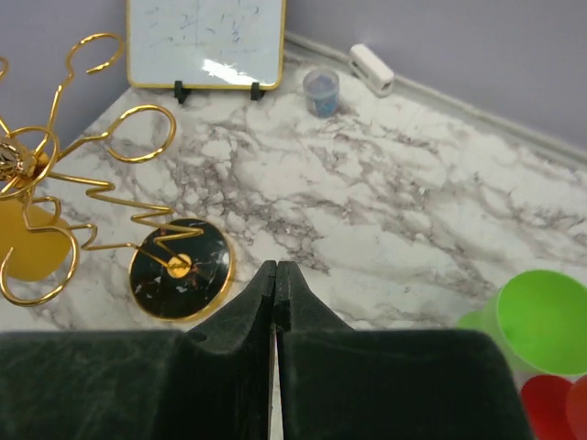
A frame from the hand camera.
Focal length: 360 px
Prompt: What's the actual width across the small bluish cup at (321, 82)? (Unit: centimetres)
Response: My estimate is 5.4 centimetres.

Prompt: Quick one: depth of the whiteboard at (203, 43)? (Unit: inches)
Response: Estimated at 24.9 inches.

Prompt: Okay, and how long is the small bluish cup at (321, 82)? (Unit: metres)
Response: It comes to about 0.077 metres.

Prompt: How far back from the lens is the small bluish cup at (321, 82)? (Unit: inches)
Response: 22.6 inches or so.

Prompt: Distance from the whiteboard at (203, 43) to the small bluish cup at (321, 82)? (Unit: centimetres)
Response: Somewhere around 23.3 centimetres.

